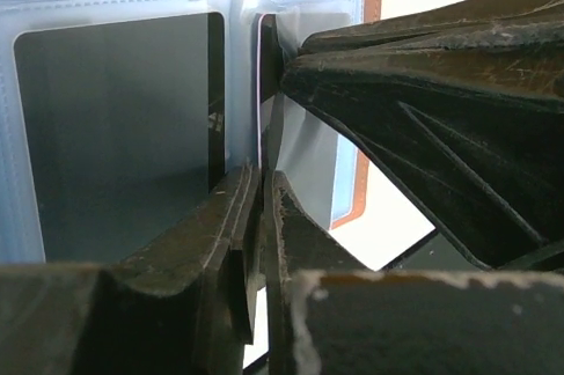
If this photo were placed immediately to the left of another photo, would the dark rectangle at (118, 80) be closer to the join than to this photo's outer edge? -> No
Is the dark rectangle closer to the image's left edge than to its right edge? -> Yes
Which border of the image, right or left, is farther from the card holder at (88, 222)? -> Right
